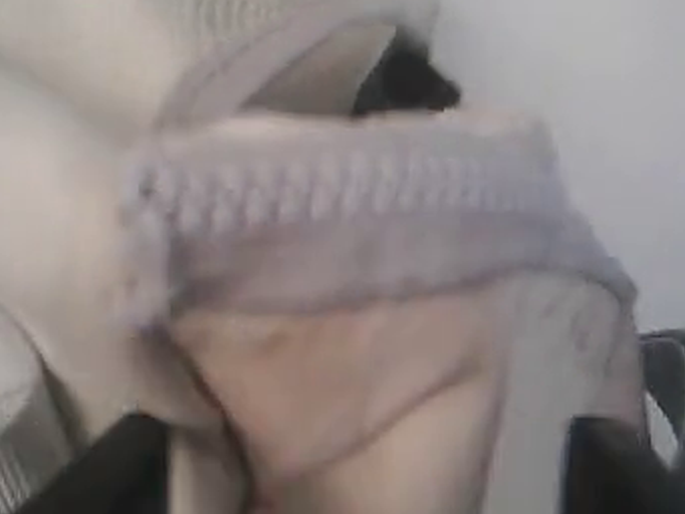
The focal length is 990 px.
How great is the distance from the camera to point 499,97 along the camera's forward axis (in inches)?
14.31

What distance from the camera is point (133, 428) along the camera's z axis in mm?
109

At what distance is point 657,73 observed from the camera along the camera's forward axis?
426 millimetres

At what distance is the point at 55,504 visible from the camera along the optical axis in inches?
3.63

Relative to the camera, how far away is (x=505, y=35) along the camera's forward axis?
36.5 centimetres

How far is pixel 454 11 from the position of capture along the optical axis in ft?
1.14

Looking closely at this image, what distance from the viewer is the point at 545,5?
1.239 ft

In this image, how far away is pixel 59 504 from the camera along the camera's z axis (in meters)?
0.09

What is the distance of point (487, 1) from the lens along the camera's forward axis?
1.173ft
